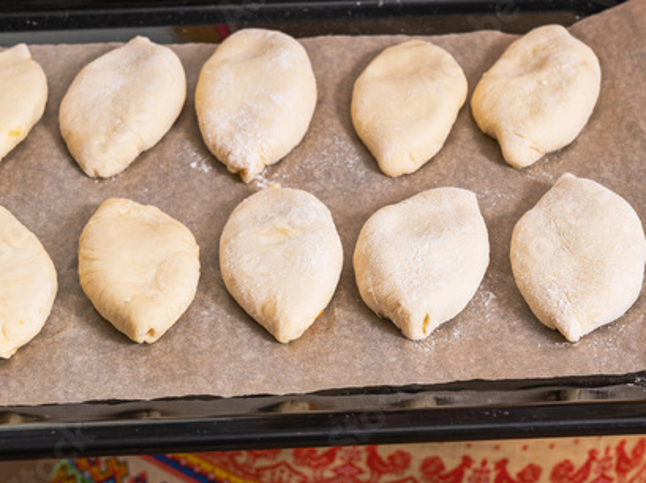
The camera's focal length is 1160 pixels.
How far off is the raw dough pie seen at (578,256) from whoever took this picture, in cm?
64.7
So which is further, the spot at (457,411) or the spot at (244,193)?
spot at (244,193)
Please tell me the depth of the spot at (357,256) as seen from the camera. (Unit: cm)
65.5
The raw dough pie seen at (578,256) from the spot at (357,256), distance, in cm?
12.3
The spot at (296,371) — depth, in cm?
61.8
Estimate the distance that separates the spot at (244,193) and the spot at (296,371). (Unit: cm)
12.9
